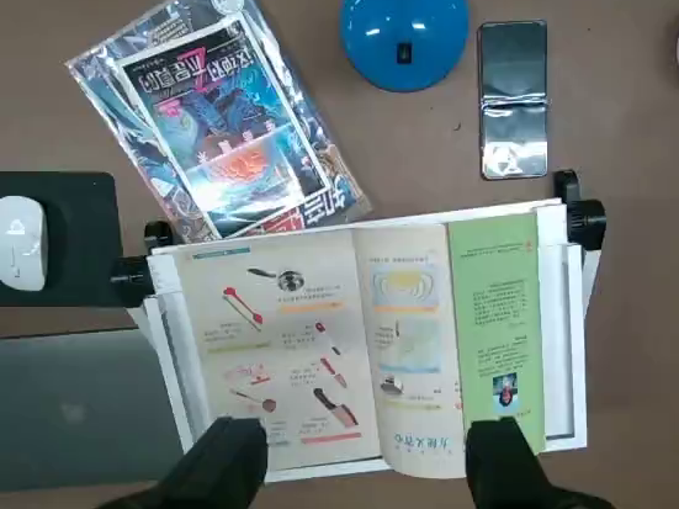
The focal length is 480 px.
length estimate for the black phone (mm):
167
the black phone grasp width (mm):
77
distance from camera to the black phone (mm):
530
